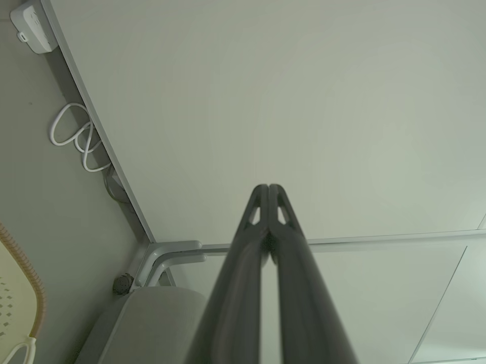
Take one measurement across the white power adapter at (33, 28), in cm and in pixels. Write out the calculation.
Real size ≈ 6.8 cm
Endpoints: (17, 35), (48, 22)
Apparent size = √((48 − 17)² + (35 − 22)²) = 34 px
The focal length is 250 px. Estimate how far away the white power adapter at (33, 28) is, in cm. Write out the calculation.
Distance from the camera = focal length × real size ÷ apparent size = 250 × 6.8 ÷ 34 = 50.0 cm
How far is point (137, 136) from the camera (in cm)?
66.1
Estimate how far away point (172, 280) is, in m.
1.04
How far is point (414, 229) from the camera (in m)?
0.87
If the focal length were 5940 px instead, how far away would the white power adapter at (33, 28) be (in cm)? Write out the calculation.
Distance from the camera = focal length × real size ÷ apparent size = 5940 × 6.8 ÷ 34 = 1188.0 cm
